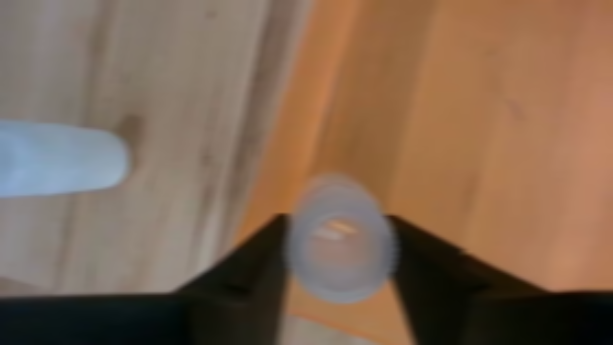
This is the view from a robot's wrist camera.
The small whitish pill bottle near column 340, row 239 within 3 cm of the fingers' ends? Yes
